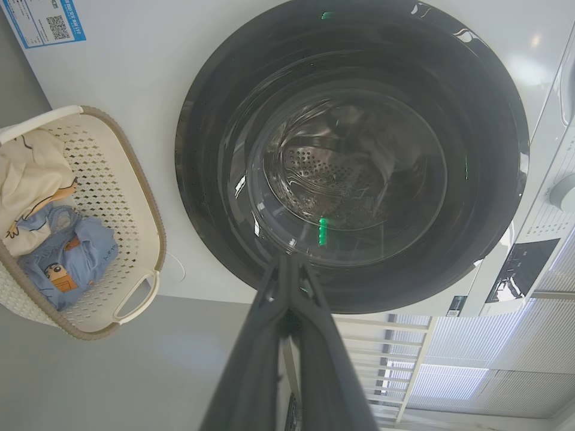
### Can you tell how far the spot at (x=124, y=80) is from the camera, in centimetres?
It's 39 centimetres away.

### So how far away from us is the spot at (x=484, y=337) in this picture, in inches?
Roughly 69 inches.

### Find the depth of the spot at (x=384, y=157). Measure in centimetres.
43 centimetres or so.

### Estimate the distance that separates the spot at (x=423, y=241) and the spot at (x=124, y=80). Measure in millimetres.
I'd say 486 millimetres.

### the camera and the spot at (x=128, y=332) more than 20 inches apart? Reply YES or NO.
YES

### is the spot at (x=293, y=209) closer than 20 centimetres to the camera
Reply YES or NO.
NO

